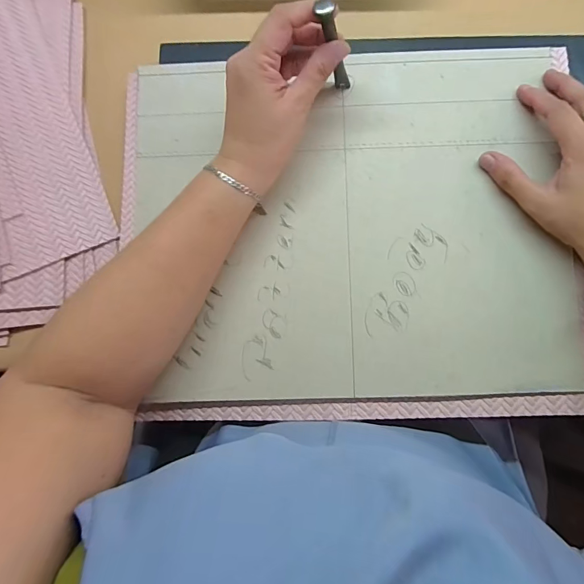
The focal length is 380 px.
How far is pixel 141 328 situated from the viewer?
0.901ft

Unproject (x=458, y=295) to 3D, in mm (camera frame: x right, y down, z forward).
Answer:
(139, 3, 309)

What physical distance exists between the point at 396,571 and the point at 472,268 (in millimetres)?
225

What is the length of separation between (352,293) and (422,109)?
172mm

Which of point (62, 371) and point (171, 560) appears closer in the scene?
point (171, 560)

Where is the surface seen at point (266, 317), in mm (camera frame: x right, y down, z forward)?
(-19, 20, 328)

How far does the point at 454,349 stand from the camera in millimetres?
310

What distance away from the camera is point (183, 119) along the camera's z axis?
13.42 inches

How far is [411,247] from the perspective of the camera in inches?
12.30

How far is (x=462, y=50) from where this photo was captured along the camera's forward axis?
0.311 m

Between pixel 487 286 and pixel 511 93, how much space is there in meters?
0.170

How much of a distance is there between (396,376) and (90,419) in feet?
0.713

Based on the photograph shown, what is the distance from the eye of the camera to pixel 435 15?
1.127ft

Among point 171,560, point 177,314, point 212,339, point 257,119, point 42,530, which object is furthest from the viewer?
point 212,339

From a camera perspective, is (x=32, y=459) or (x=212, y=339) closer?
(x=32, y=459)

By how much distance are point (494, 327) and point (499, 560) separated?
0.184 m

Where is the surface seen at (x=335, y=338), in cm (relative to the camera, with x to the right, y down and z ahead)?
(3.7, 3.6, 32.0)

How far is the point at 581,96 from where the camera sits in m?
0.272

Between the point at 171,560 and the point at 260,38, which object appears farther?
the point at 260,38

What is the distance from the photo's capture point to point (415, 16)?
34.8 cm

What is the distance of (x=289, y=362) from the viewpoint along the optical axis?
1.065ft

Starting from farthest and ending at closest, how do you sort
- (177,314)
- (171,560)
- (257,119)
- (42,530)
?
(177,314) > (257,119) > (42,530) > (171,560)

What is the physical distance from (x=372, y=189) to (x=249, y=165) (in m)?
0.107
